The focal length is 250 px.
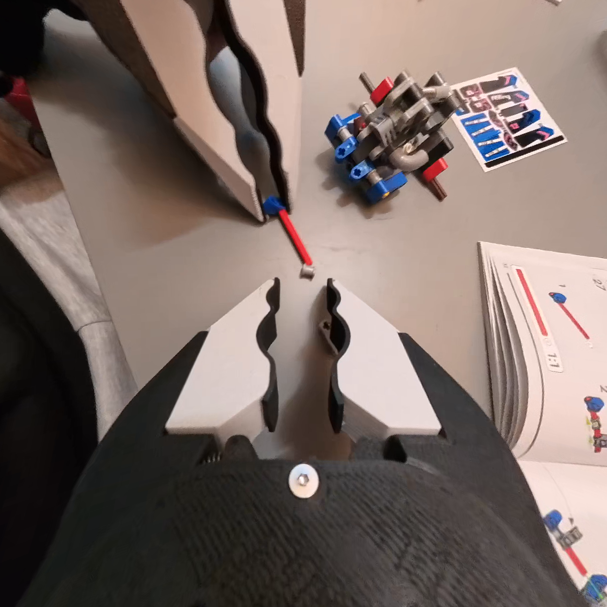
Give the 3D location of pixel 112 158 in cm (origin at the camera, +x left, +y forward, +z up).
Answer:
(12.2, 16.2, 9.2)

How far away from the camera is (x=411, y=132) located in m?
0.142

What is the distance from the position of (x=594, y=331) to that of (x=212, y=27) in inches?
10.91

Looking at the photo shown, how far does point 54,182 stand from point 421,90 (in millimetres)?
297

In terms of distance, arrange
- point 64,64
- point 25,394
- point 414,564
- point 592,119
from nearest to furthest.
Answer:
point 414,564, point 25,394, point 64,64, point 592,119

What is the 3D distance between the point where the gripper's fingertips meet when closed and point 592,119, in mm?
289

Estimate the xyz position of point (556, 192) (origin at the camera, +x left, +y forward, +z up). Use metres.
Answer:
(-0.193, 0.194, 0.085)

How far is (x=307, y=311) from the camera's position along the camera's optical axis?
6.11 inches

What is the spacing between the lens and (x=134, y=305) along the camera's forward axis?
14.5cm

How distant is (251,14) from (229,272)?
0.118 m

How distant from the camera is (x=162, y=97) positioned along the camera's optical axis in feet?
0.364

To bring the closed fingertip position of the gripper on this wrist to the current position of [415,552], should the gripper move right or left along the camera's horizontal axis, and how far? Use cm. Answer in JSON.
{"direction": "right", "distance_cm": 1.8}

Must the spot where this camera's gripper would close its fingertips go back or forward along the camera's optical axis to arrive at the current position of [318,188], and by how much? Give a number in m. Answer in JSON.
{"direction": "forward", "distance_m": 0.022}

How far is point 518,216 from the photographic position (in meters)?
0.186

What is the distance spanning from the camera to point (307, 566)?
0.040m

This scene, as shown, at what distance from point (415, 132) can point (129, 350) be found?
0.651ft

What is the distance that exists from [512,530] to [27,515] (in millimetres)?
194

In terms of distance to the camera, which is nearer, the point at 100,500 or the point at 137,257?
the point at 100,500

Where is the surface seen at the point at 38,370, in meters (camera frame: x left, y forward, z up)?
(0.153, 0.148, -0.039)

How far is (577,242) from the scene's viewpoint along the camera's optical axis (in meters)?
0.187

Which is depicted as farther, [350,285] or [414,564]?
[350,285]

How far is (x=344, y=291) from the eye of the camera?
0.117 metres

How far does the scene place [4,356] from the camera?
0.440 ft

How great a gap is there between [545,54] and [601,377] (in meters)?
0.279

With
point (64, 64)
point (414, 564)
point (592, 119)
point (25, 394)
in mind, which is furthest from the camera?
point (592, 119)

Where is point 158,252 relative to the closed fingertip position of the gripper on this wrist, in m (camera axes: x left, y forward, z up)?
(0.087, 0.000, 0.016)

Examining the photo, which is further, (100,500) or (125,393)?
(125,393)
